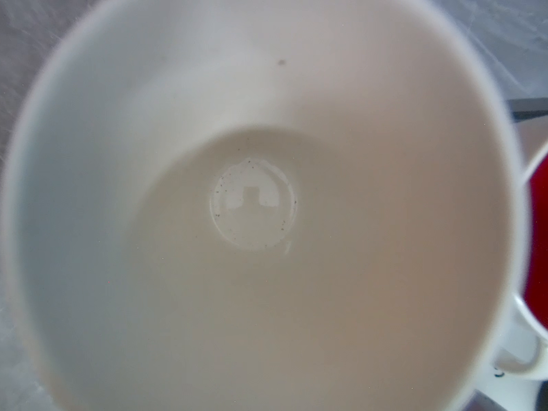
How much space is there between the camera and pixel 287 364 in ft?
0.237

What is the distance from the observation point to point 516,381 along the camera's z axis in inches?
7.43

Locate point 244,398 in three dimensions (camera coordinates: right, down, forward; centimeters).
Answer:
(-0.8, 4.8, 6.1)

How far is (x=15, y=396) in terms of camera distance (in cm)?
15.7

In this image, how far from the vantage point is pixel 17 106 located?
14.3 centimetres

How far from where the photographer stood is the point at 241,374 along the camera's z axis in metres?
0.068

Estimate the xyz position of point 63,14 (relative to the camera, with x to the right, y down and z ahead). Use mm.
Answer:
(-145, -124, 142)

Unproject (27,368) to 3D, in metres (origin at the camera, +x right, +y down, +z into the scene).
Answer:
(-0.186, 0.115, 0.157)

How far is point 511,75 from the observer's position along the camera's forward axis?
176 mm

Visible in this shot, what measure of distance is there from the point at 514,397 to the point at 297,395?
0.736ft

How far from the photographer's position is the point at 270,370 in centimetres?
7.1

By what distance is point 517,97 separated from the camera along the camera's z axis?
0.177 meters

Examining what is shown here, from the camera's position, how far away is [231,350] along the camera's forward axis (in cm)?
7.4
